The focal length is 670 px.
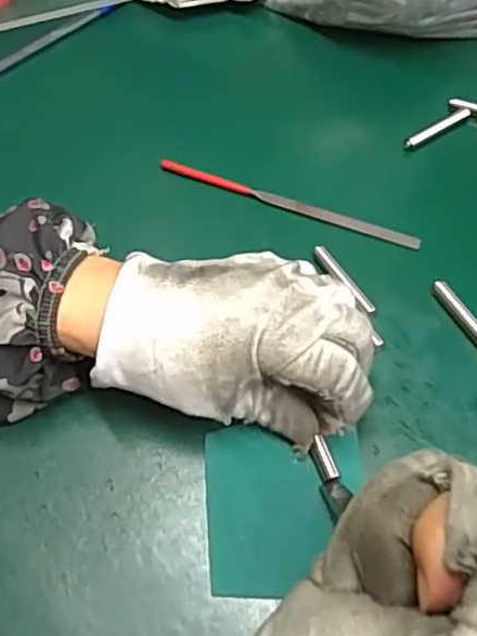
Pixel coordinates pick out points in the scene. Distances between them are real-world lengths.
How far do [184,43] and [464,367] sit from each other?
1.015 feet

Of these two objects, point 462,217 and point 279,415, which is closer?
point 279,415

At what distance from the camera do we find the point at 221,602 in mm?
278

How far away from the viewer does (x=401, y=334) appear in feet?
1.108

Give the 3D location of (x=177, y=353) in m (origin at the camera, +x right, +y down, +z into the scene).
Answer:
(-0.024, 0.014, 0.270)

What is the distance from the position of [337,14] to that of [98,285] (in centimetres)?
28.4

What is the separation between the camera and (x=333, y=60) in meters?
0.461

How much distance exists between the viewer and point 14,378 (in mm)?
289

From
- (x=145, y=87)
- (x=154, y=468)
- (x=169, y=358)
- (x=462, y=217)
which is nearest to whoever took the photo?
(x=169, y=358)

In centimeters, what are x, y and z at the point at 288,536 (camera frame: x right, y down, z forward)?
(2.0, 8.8, 28.3)

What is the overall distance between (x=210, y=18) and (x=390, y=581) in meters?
0.420

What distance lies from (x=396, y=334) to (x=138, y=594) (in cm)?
16.6

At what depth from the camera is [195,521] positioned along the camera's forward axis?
0.295m

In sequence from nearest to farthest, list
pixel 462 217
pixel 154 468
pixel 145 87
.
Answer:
pixel 154 468, pixel 462 217, pixel 145 87

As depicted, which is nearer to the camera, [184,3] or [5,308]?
[5,308]

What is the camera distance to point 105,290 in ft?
0.924

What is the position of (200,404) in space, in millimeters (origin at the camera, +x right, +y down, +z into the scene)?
(-16, 35, 283)

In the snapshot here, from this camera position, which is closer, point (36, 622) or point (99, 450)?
point (36, 622)

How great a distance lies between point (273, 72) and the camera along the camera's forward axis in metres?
0.468

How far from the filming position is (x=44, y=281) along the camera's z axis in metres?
0.281

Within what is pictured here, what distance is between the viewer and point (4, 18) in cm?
47.0

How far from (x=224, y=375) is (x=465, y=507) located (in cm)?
11.8
